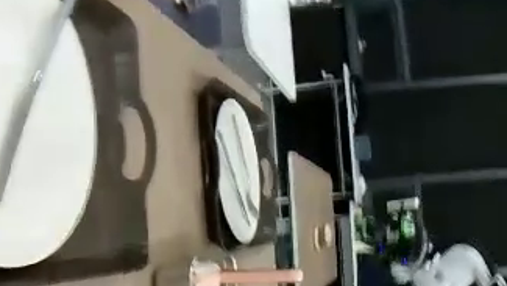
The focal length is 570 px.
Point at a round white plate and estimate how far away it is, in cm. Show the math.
Pixel: (233, 128)
Edge pixels: (234, 100), (242, 242)
Size in the image = sqrt((242 - 234)**2 + (242 - 100)**2) = 142 px
Real size ~ 25.8 cm
Distance = focal length * real size / size in the image = 570 * 25.8 / 142 = 103.6 cm
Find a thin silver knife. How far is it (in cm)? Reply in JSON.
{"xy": [21, 108], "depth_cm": 43.6}
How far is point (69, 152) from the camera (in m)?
0.490
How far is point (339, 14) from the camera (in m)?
4.134
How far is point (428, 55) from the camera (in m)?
4.010
